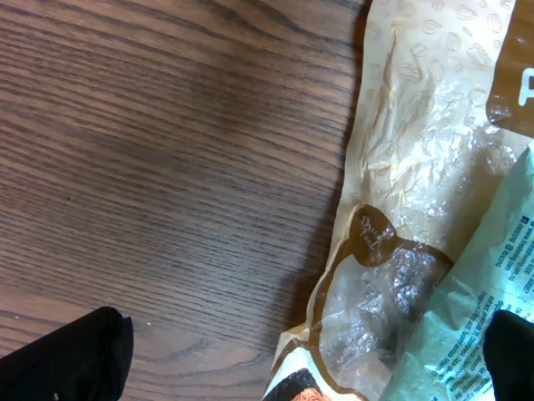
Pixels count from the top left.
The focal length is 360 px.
<question>If a crop mistakenly cut the part of the brown Pantree snack bag at column 488, row 70 out of the photo, which half was removed, left or right?</question>
<answer>right</answer>
<question>Would cropping away the left half of the photo leave the part of the brown Pantree snack bag at column 488, row 70 in it?</question>
<answer>yes</answer>
